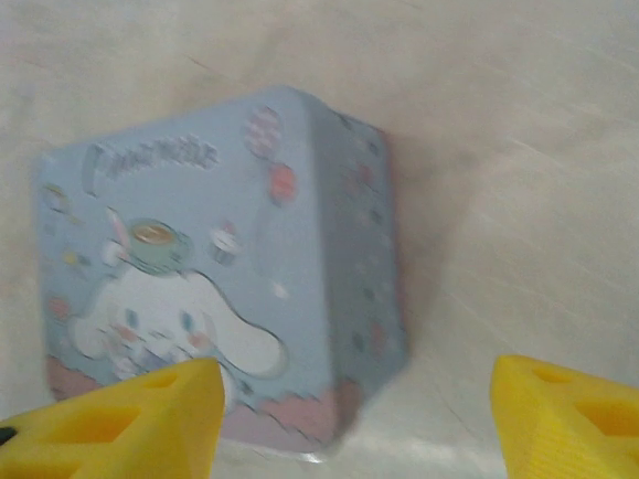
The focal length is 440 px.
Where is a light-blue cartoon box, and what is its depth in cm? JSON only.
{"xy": [224, 231], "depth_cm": 16.2}
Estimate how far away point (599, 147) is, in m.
0.170
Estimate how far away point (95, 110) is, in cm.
31.8
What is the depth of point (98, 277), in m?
0.200
